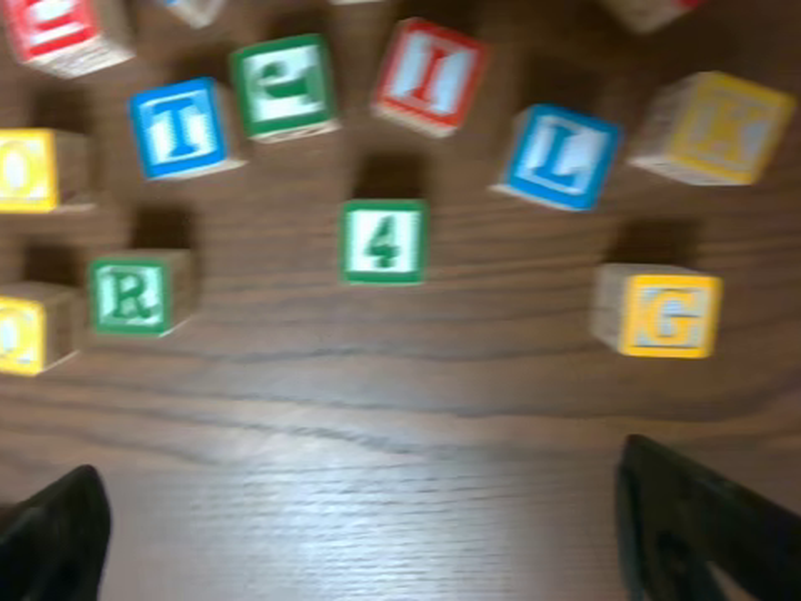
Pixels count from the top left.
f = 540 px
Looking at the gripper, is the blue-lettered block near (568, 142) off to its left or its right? right
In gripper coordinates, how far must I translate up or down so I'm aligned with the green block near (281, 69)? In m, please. up: 0.065 metres
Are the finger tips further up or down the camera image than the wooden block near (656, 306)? down
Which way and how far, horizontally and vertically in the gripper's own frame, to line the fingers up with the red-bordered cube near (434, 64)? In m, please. right: 0.030 metres; up: 0.067 metres
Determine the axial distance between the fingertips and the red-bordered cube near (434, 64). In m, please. around 0.128 metres
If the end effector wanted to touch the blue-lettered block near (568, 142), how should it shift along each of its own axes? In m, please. right: 0.075 metres; up: 0.043 metres; forward: 0.118 metres
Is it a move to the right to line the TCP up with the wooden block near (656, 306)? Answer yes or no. yes
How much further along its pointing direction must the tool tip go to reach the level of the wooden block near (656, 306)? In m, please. around 0.103 metres
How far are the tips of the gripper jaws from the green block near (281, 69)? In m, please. around 0.148 metres
